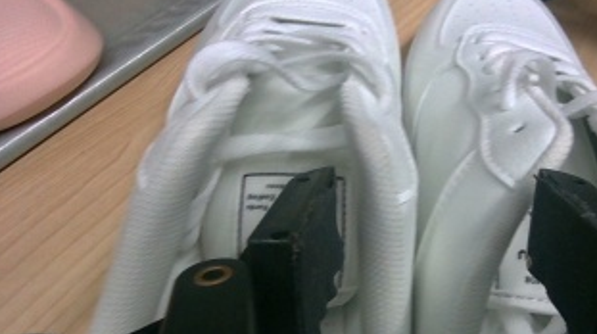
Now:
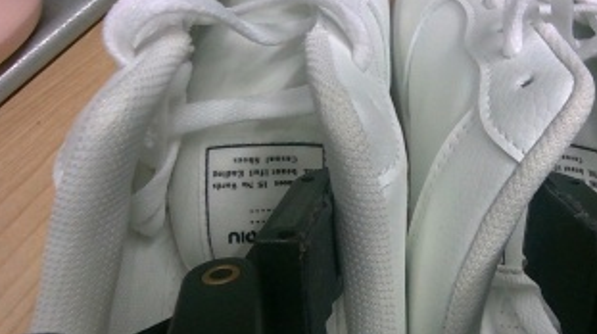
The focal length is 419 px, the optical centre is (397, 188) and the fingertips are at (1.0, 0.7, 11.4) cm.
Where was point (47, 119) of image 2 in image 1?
[90, 150]
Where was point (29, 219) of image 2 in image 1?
[63, 237]
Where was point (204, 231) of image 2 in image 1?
[235, 246]
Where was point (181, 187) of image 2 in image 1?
[217, 207]
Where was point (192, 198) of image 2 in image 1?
[227, 217]
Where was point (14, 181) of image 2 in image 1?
[54, 202]
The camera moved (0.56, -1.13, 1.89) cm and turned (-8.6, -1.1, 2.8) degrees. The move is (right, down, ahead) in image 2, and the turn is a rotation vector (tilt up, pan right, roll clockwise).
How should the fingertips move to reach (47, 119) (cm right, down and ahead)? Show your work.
Match in image 1: (90, 150)
Lens distortion: small
With the camera's turn undone = (90, 150) rotated by (8.6, 1.1, -2.8) degrees = (92, 101)
Shift in x = 92 - 47 = 45 px
Pixels from centre = 92 - 397 = -305 px
Depth = (focal length * move right - pixels from centre * move ahead) / shift = (419 * 0.56 - (-305) * 1.89) / 45 = (234.64 - (-576.45)) / 45 = 811.09 / 45 = 18.0 cm
Right of the camera ~ -15.3 cm
Down from the camera ~ -3.0 cm
Offset = (right, down, depth) - fingertips = (-15.3, -3.0, 18.0) - (1.0, 0.7, 11.4) = (-16.3, -3.7, 6.6) cm
Between the fingers? no
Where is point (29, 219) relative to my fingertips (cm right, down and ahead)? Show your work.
Match in image 1: (63, 237)
Lens distortion: small
With the camera's turn undone = (63, 237) rotated by (8.6, 1.1, -2.8) degrees = (80, 189)
Shift in x = 80 - 29 = 51 px
Pixels from centre = 80 - 397 = -317 px
Depth = (focal length * move right - pixels from centre * move ahead) / shift = (419 * 0.56 - (-317) * 1.89) / 51 = (234.64 - (-599.13)) / 51 = 833.77 / 51 = 16.3 cm
Right of the camera ~ -14.5 cm
Down from the camera ~ 1.2 cm
Offset = (right, down, depth) - fingertips = (-14.5, 1.2, 16.3) - (1.0, 0.7, 11.4) = (-15.5, 0.5, 4.9) cm
Between the fingers? no
